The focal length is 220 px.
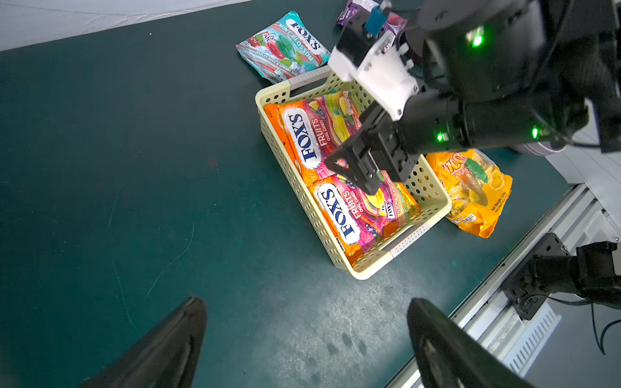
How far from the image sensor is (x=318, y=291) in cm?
34.3

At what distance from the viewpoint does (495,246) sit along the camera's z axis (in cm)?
44.0

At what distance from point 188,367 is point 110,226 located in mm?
319

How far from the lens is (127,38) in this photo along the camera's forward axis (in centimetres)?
38.4

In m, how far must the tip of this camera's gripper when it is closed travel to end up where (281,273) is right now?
0.257

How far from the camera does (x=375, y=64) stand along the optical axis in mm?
192

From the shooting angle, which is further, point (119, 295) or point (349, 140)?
point (119, 295)

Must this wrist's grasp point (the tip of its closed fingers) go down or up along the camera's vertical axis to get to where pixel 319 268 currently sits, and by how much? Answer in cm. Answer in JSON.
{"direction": "down", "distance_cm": 7.2}

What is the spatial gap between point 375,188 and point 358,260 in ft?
0.452

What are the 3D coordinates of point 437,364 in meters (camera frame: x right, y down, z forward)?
(0.048, 0.061, 0.080)

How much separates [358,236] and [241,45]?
39.4 centimetres

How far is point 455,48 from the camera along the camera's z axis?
14.2 cm

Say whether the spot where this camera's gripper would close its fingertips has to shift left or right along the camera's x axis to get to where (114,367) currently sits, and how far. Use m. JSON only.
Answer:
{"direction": "left", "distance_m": 0.054}

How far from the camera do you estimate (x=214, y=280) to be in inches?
12.45

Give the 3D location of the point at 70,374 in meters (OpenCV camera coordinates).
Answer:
(-0.281, 0.208, 0.257)

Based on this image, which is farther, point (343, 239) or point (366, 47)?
point (343, 239)

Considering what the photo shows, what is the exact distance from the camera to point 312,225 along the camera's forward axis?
0.363 metres

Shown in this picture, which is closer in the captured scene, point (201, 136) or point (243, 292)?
point (243, 292)

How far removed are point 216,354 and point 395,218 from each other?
1.044ft

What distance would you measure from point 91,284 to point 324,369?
335mm

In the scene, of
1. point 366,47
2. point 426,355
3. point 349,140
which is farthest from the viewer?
point 349,140

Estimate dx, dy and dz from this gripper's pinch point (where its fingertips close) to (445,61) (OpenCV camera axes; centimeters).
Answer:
(9.7, -13.4, 5.8)

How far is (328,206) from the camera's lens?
33.0 cm

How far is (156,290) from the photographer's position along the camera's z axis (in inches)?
11.72

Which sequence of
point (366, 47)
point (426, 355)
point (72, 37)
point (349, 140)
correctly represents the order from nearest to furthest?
point (426, 355), point (366, 47), point (349, 140), point (72, 37)

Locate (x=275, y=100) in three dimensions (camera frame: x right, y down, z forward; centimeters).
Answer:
(-5.0, -13.2, 35.0)

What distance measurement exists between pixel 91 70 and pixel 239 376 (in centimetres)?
49.9
